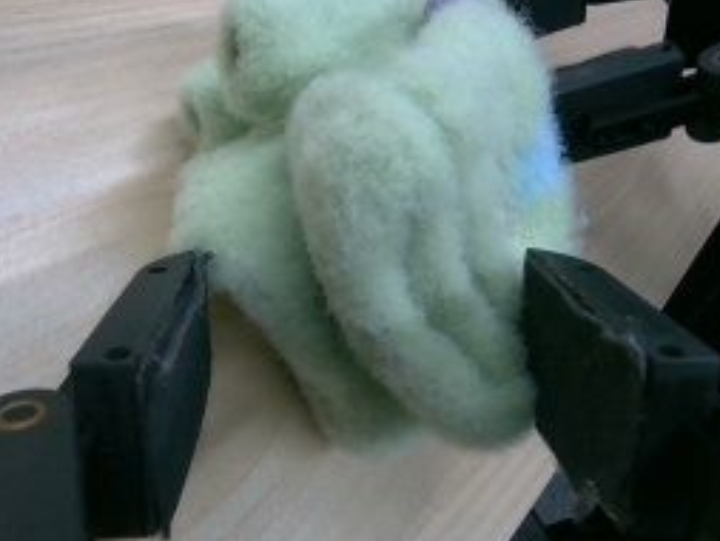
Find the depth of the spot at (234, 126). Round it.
About 10 cm

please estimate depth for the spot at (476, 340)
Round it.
About 9 cm

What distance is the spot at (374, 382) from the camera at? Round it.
About 10 cm

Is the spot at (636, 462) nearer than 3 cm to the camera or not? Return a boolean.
False

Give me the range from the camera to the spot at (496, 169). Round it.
About 10 cm

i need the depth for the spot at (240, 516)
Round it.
About 11 cm

